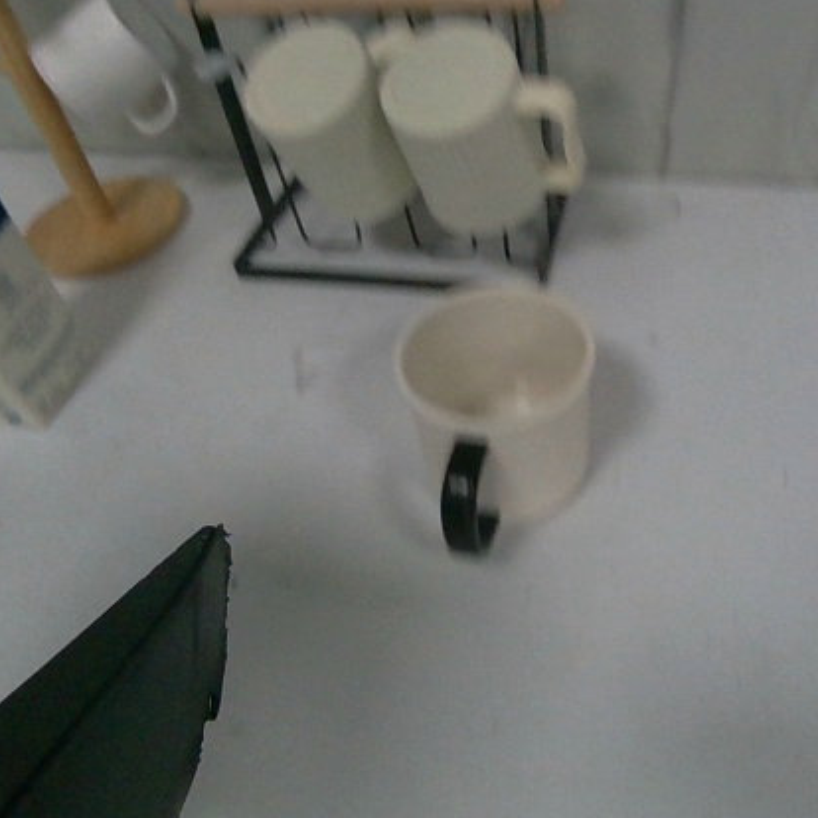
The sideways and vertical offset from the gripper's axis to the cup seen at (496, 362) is 1 cm to the right and 16 cm down.
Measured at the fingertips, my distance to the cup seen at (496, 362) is 35 cm.
